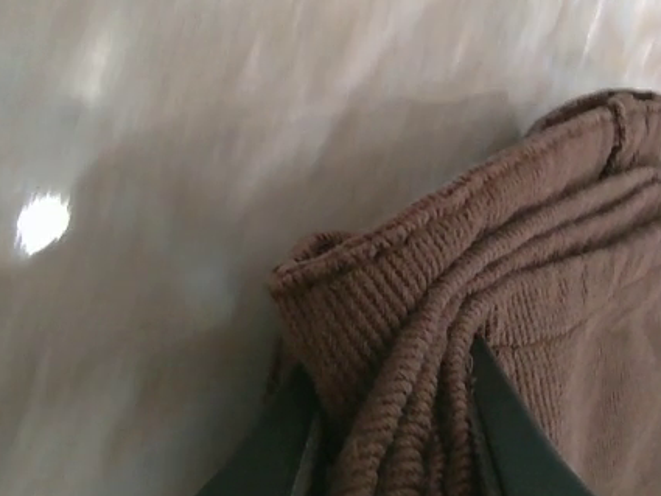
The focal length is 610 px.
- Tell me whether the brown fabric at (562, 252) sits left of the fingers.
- no
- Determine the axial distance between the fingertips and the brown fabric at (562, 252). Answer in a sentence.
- The along-axis distance from the fingertips to the brown fabric at (562, 252) works out to 4.8 cm.
